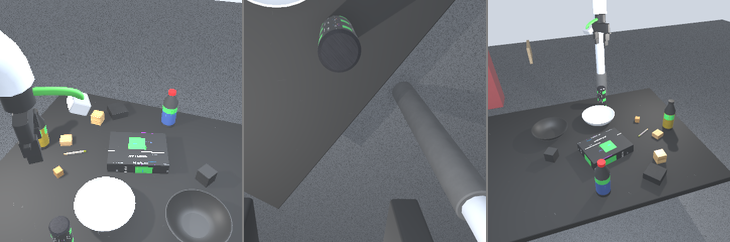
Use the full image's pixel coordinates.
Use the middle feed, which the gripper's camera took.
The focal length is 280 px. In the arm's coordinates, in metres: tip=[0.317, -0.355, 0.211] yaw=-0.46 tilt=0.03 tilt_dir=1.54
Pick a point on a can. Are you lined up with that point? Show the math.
Can: at (338, 45)
Spot straight below the gripper: (325, 55)
Offset right in the image ≈ 0.015 m
Offset up in the image ≈ 0.013 m
Image right, in the arm's axes = (cos(yaw), sin(yaw)) = (cos(-0.46), sin(-0.46)) = (0.896, -0.444)
Image up, in the arm's axes = (-sin(yaw), cos(yaw)) = (0.444, 0.896)
Move = offset right * image right + offset up * image up = 0.015 * (0.896, -0.444) + 0.013 * (0.444, 0.896) = (0.019, 0.005) m
Goal = tip + move = (0.317, -0.355) + (0.019, 0.005) = (0.336, -0.350) m
Distance to move = sqrt(0.019^2 + 0.005^2) = 0.01965 m
Lined up (within 0.02 m)? 0.01965 < 0.02, so yes
